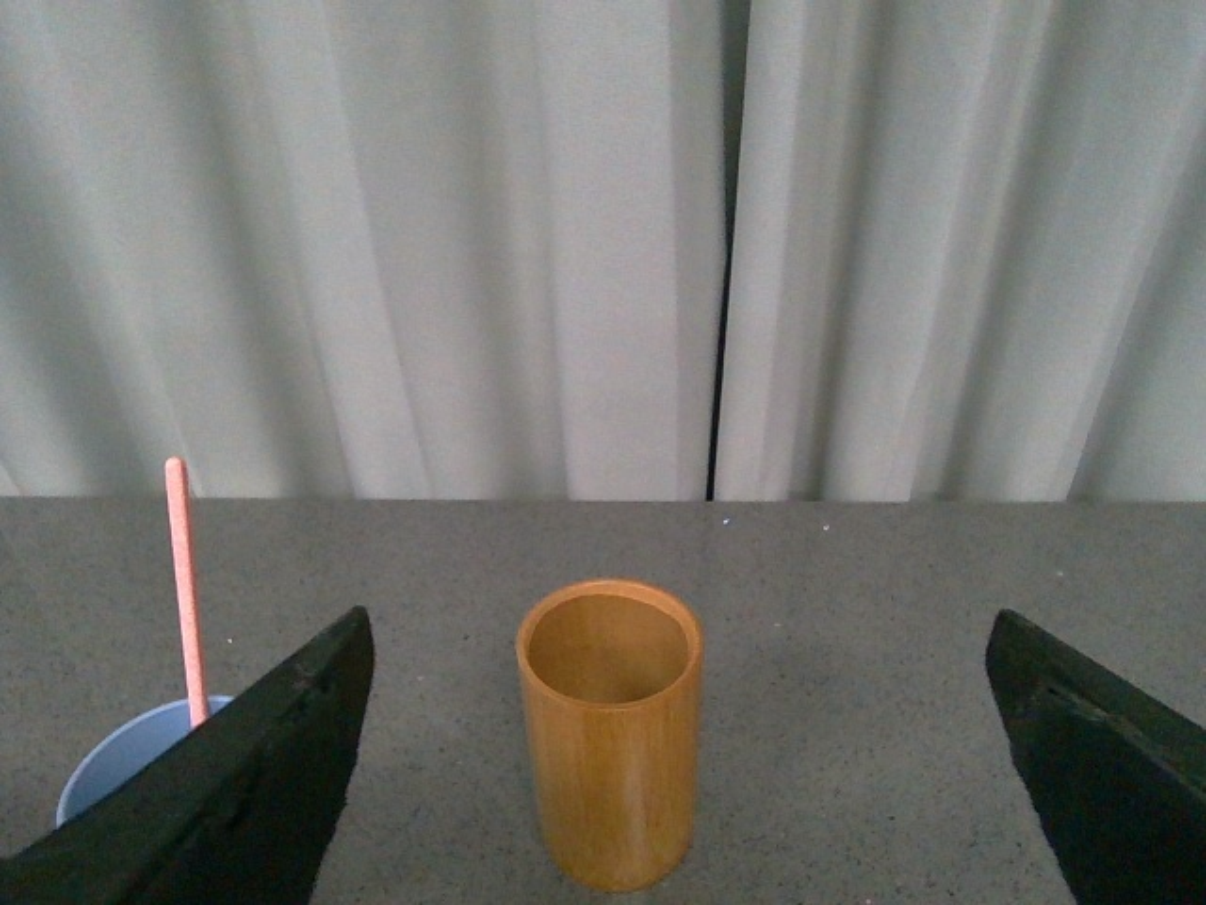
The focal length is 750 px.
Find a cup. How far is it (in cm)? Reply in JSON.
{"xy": [609, 649], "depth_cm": 36.8}
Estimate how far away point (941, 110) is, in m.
0.497
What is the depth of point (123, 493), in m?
0.721
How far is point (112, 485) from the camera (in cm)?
71.0
